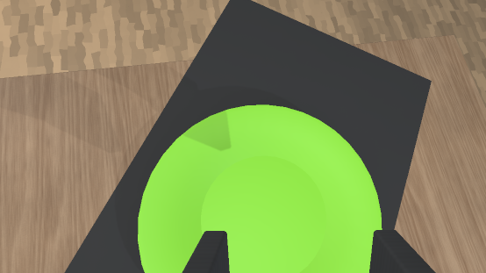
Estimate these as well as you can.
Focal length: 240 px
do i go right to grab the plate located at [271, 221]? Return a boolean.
False
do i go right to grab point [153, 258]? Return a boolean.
False
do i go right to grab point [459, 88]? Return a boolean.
True
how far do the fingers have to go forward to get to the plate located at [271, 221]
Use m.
Estimated 0.067 m.
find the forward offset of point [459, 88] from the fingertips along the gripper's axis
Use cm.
15.4 cm from the fingertips.
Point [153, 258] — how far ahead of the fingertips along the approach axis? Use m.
Estimated 0.036 m.
